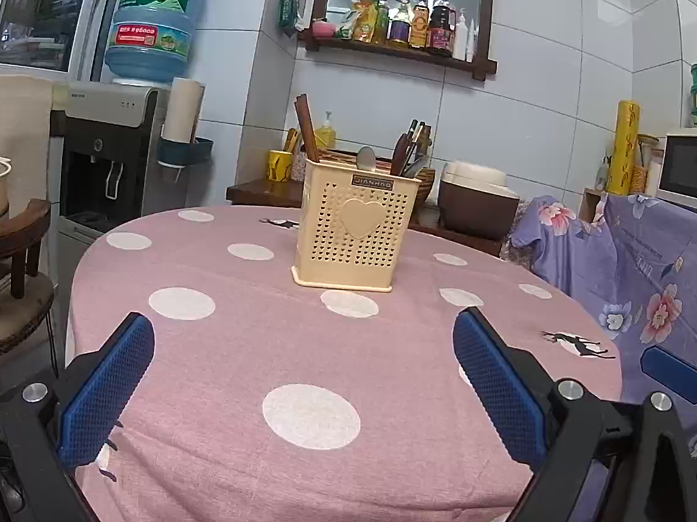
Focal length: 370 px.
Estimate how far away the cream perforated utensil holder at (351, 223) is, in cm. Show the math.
Real size: about 13.5 cm
Edges: (300, 221), (404, 235)
Size in pixels = sqrt((404 - 300)^2 + (235 - 221)^2) = 105 px
Distance = focal length * real size / size in pixels = 370 * 13.5 / 105 = 47.6 cm
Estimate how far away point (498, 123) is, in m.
1.283
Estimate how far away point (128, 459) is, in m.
0.178
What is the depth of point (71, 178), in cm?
95.3
